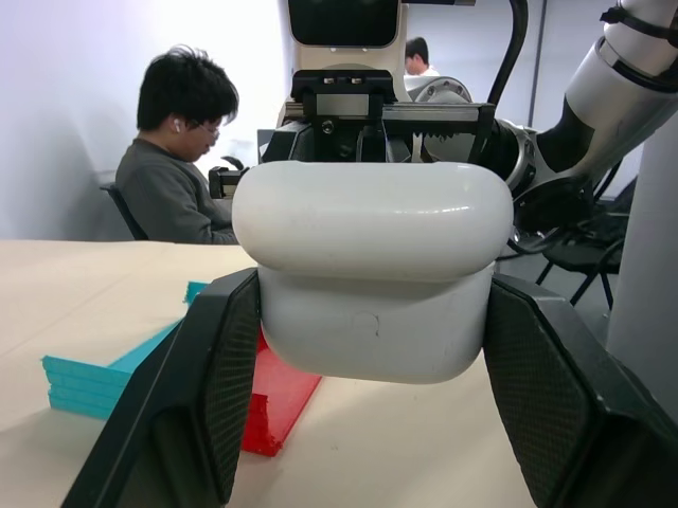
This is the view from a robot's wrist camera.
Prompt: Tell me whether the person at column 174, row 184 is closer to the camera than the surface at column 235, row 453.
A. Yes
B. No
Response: B. No

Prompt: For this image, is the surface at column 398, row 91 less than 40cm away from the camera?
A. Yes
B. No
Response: A. Yes

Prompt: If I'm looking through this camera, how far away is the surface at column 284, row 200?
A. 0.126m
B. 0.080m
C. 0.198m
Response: B. 0.080m

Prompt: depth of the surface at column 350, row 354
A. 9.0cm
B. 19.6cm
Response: A. 9.0cm

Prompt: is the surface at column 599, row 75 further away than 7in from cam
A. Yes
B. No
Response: A. Yes

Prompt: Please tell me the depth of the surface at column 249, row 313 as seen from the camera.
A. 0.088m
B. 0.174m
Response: A. 0.088m

